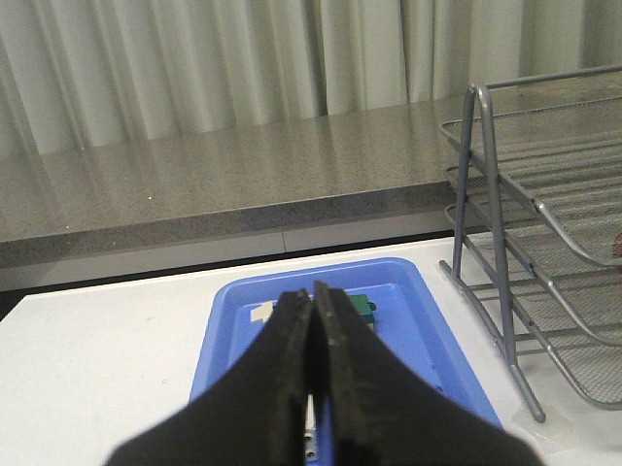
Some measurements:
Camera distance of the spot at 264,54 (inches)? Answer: 45.0
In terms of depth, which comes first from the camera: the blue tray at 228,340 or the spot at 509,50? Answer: blue tray at 228,340
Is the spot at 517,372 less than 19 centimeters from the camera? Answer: No.
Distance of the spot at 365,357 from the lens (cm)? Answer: 8.4
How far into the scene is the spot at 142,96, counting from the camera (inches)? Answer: 45.9
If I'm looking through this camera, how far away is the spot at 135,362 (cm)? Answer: 56.2
